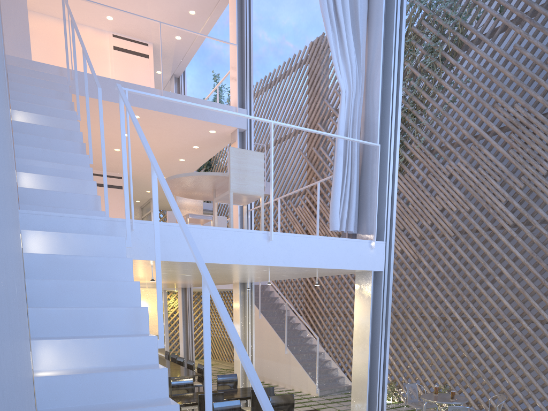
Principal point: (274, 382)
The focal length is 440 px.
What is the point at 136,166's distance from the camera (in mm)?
4980

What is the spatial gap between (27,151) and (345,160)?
5.60ft

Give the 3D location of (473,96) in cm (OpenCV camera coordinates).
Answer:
(169, -243, 373)

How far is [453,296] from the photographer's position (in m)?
4.07

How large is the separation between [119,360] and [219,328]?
6568 mm

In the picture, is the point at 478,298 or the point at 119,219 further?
the point at 478,298

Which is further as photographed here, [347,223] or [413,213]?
[413,213]

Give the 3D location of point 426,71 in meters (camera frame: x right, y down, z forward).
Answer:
(1.43, -2.92, 4.13)

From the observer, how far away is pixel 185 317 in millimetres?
5882

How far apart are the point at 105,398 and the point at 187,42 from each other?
16.2 feet

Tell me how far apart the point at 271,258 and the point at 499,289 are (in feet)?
8.23

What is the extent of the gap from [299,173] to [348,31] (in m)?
3.57

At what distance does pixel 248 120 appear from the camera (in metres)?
3.91

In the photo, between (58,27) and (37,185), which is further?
(58,27)

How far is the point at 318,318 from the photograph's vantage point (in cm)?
584

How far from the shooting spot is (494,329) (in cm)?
381

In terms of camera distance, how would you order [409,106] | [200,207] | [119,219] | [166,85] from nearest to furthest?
[119,219], [200,207], [409,106], [166,85]

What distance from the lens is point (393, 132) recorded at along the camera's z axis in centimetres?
243

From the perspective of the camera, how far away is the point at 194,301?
7951 millimetres

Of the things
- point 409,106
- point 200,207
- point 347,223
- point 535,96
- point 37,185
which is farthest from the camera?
point 409,106

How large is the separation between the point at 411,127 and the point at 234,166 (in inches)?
117

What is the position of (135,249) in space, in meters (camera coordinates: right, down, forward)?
(-0.59, -0.57, 1.89)

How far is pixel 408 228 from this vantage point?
4.40 metres
